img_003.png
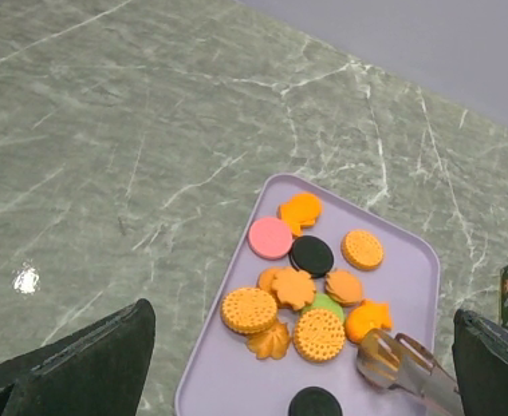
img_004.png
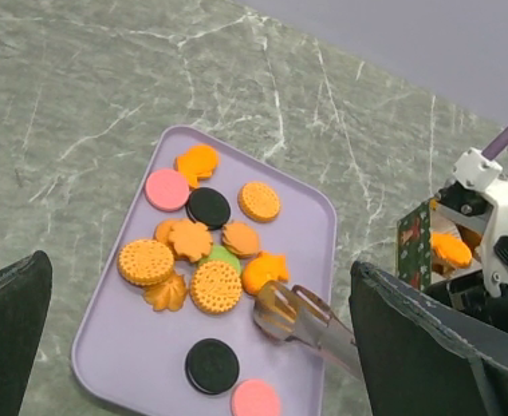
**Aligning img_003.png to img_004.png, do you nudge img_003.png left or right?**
left

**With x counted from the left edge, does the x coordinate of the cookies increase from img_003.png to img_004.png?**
no

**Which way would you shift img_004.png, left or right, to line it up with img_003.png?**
right

